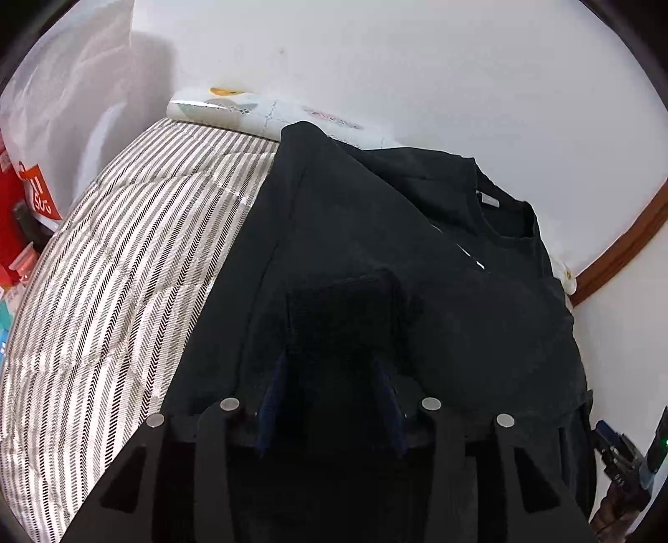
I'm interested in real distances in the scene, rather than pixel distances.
need distance point [383, 77] to point [450, 120]
Roughly is fine. Answer: 0.09m.
Quick one: depth of point [382, 149]? Roughly is fine. Answer: 0.23m.
Give the pixel coordinates of the black shirt. Answer: [342, 301]
